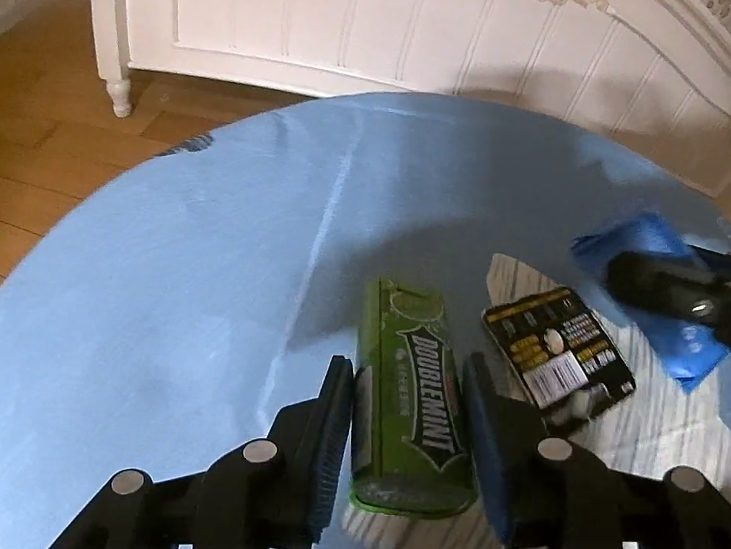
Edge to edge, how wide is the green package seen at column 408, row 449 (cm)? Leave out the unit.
2.6

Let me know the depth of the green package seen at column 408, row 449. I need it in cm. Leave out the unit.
9.2

